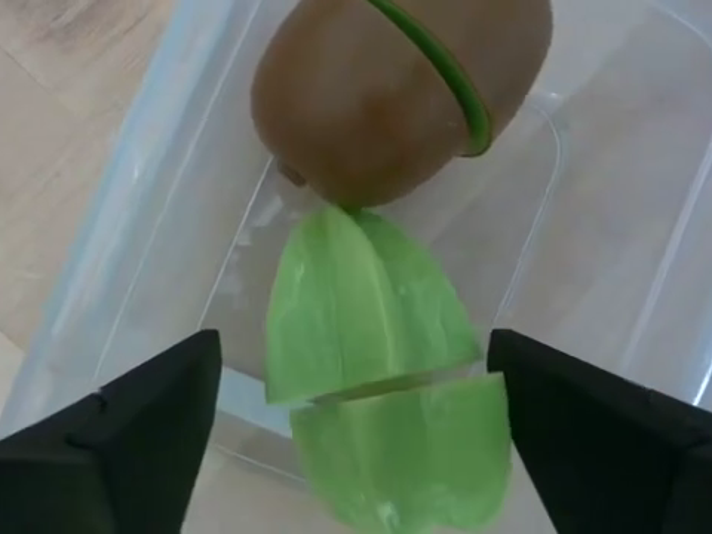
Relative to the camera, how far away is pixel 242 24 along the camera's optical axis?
13.5cm

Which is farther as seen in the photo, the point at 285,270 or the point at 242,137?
the point at 242,137

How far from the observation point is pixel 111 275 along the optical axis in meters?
0.129

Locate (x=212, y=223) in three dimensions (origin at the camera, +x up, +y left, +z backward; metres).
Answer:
(0.012, 0.041, -0.134)

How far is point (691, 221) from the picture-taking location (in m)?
0.162

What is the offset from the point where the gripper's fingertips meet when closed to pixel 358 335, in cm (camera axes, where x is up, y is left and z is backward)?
(0.7, 0.0, 1.8)

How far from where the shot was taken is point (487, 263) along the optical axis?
14.9 cm

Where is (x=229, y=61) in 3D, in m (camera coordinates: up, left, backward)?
(0.058, 0.036, -0.134)

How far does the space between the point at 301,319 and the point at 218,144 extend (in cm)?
6.5

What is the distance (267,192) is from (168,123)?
3.4 cm

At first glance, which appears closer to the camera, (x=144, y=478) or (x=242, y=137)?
(x=144, y=478)

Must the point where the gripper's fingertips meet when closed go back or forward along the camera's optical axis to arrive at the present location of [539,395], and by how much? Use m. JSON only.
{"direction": "back", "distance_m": 0.020}

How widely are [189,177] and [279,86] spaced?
48 millimetres

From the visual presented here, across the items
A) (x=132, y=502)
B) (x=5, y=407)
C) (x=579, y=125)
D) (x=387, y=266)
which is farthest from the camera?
(x=579, y=125)

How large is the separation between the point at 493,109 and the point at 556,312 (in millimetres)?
77

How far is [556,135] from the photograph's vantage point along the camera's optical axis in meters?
0.153

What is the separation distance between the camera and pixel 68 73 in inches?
4.95

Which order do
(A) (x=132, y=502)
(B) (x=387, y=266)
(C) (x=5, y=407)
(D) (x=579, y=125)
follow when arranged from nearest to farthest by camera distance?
(A) (x=132, y=502)
(B) (x=387, y=266)
(C) (x=5, y=407)
(D) (x=579, y=125)

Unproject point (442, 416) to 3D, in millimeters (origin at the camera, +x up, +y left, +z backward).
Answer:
(-27, -16, -90)

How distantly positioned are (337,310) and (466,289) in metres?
0.065

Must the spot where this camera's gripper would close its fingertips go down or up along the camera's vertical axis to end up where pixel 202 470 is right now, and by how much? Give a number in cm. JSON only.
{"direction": "down", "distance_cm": 3.9}

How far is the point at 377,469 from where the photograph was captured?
0.290ft

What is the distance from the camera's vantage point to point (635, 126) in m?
0.158

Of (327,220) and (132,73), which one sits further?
(132,73)

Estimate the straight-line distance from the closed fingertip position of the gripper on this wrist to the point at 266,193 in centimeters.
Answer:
5.6

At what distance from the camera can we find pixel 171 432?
0.075 metres

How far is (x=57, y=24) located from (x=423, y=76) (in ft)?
0.342
